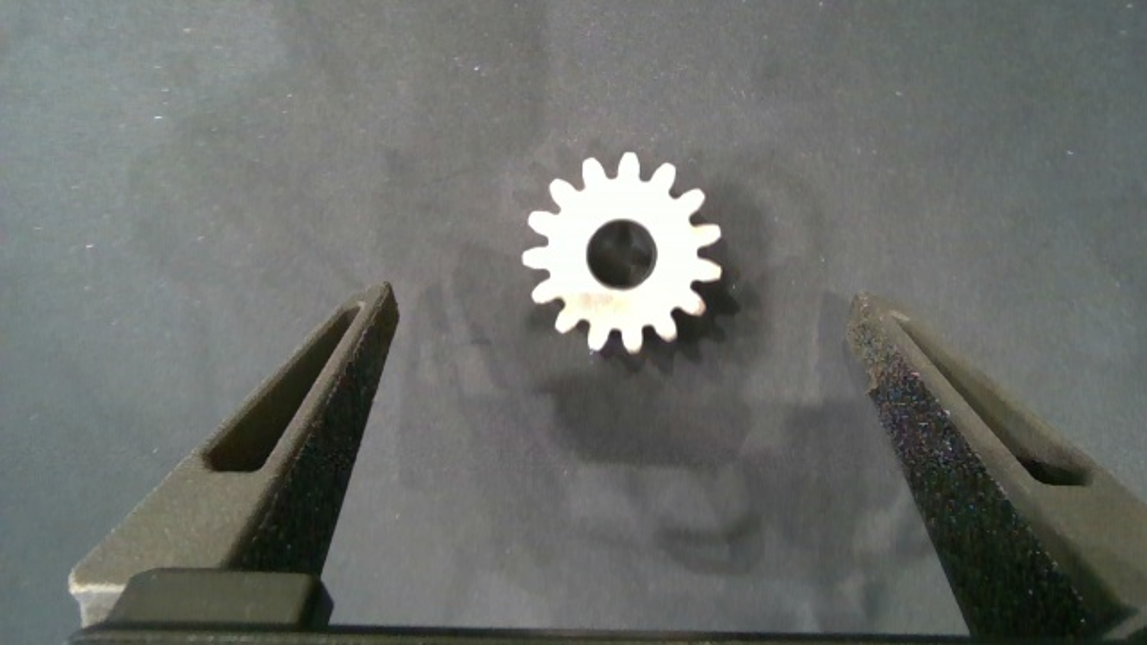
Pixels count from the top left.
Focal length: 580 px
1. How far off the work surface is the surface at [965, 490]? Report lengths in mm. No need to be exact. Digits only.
69
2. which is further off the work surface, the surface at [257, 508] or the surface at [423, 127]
surface at [257, 508]
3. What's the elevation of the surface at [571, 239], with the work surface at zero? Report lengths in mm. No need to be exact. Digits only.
25
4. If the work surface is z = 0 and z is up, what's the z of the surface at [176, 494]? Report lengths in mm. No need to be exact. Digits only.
87
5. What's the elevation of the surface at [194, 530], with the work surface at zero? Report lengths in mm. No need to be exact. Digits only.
91
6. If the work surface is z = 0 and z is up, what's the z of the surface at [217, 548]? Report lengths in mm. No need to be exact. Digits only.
93
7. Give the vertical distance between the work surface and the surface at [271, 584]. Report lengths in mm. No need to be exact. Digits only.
97
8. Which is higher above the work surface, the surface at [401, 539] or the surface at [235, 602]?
surface at [235, 602]
